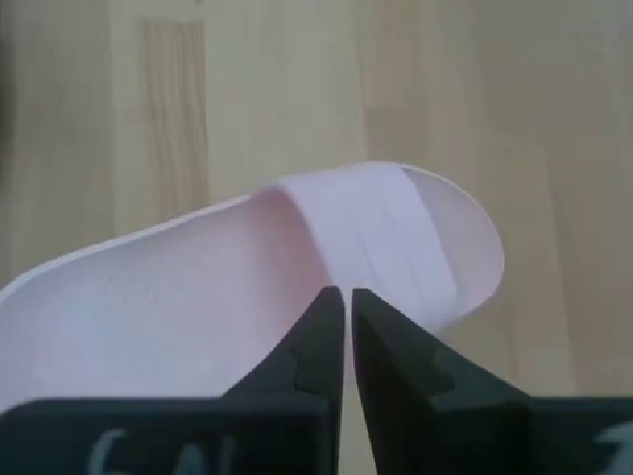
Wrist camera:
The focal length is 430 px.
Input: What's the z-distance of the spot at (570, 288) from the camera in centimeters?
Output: 29.1
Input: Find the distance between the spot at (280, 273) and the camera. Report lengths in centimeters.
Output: 23.0
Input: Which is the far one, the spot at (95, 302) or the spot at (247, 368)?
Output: spot at (247, 368)
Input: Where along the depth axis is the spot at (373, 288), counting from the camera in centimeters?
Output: 17.8
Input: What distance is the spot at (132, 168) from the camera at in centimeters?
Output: 21.4
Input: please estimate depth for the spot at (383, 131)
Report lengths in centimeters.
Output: 26.0
